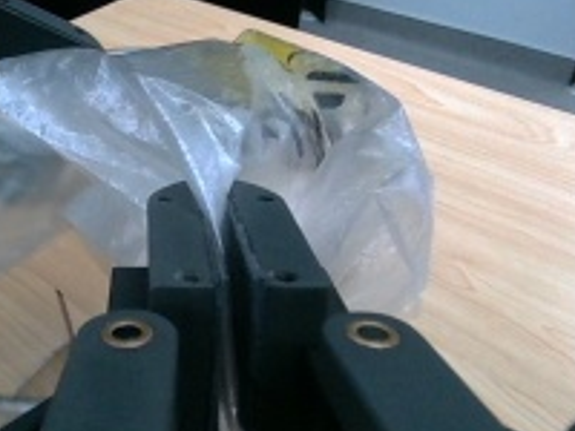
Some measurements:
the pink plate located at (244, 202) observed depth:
not in frame
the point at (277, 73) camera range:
155 mm
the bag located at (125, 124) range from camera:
135 mm
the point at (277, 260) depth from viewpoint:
82 mm
